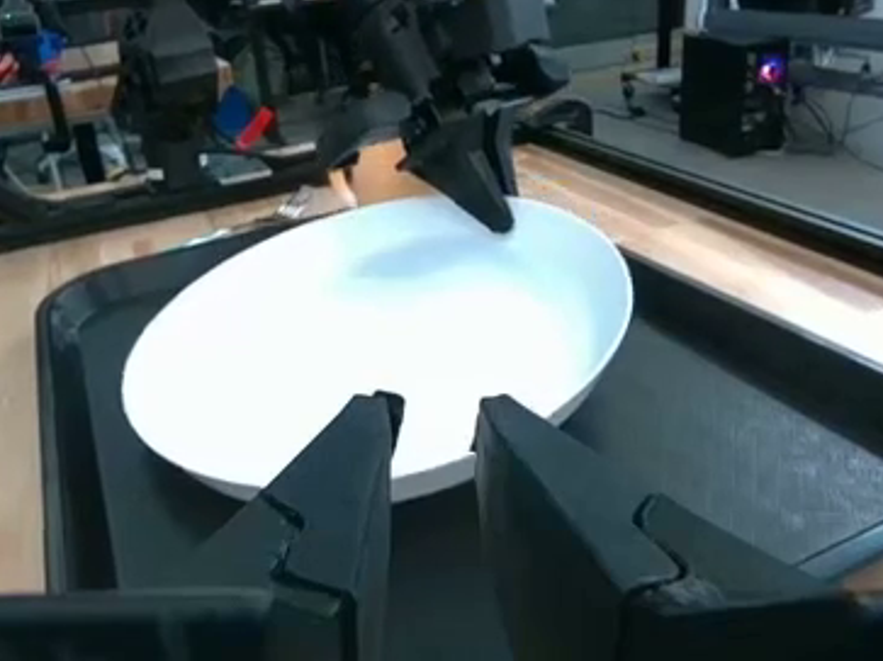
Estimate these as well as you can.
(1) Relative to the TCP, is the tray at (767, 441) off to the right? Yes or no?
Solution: Yes
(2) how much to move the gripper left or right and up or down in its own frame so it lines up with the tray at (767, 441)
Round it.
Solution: The gripper should go 0.16 meters right and 0.12 meters down.
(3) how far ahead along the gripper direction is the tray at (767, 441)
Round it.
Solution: 0.20 meters in the pointing direction.
